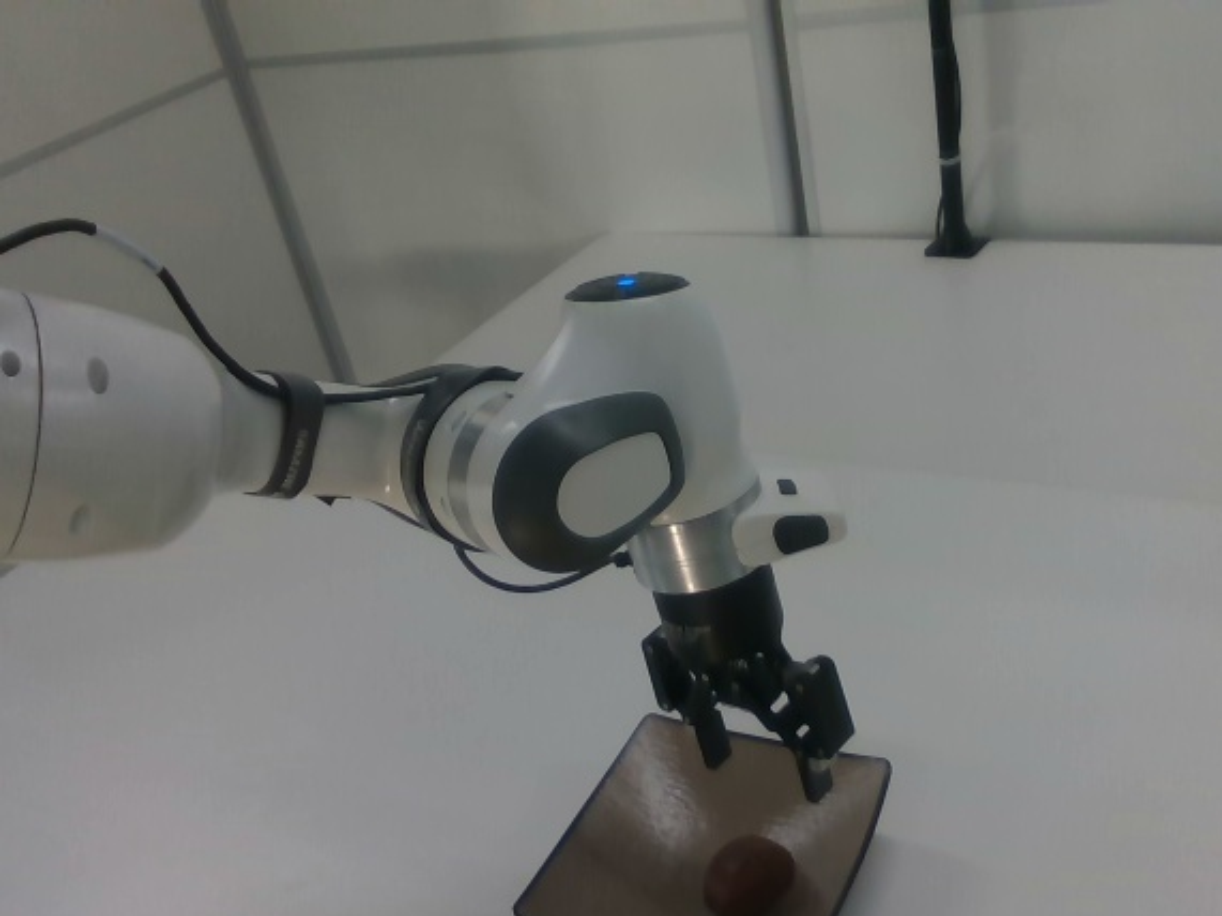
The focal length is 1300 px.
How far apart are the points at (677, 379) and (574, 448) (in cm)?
7.8
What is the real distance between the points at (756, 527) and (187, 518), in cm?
31.5
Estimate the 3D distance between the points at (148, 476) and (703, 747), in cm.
45.7
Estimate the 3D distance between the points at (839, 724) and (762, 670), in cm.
5.9
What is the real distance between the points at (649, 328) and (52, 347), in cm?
29.0
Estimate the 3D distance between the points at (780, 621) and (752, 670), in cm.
3.5
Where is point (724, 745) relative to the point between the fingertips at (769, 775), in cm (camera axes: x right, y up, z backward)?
-2.9, 1.5, -2.5
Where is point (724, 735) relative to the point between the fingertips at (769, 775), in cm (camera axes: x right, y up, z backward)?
-2.9, 2.3, -2.3
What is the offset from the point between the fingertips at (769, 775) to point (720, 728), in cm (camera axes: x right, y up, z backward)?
-3.2, 2.8, -1.9
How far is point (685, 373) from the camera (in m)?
0.691
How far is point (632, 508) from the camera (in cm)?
66.9
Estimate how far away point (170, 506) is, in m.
0.525
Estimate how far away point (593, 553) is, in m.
0.670
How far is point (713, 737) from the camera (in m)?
0.873
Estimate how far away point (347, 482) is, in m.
0.705
